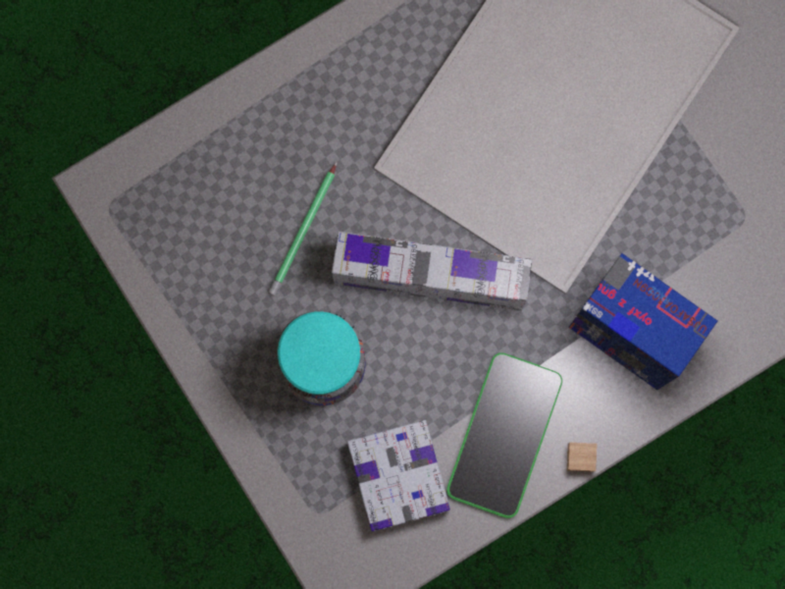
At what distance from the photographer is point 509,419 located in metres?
1.953

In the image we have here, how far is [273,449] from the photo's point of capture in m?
1.959

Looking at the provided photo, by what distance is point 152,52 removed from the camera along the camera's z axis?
2.812 m

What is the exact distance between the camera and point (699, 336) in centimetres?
181.2

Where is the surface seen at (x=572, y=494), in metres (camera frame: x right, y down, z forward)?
(0.232, 0.258, 2.740)

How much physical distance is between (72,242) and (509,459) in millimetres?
1010

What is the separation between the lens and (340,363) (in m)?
1.853

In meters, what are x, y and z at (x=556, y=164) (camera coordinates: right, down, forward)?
(0.154, -0.122, 1.987)

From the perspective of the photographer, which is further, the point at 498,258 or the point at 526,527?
the point at 526,527

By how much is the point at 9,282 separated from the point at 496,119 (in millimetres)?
996

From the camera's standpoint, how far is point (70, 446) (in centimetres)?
275.0

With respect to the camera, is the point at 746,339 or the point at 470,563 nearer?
the point at 746,339

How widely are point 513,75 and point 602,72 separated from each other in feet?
0.276

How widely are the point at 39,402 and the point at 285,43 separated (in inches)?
35.95

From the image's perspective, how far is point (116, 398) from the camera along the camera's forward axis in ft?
9.045

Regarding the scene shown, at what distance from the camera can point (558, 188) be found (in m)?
1.984
